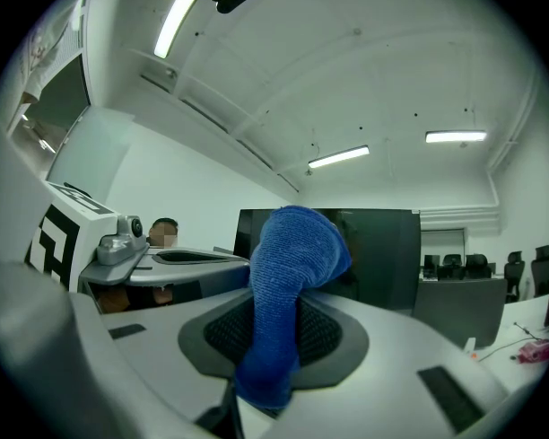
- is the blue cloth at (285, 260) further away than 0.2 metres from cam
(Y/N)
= N
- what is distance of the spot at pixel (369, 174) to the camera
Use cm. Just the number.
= 278.7
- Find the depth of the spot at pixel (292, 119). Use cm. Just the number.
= 225.1
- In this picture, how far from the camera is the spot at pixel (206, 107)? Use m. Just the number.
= 2.187
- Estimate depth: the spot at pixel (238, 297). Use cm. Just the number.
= 7.6
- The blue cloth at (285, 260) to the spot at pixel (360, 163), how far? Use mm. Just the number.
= 3627
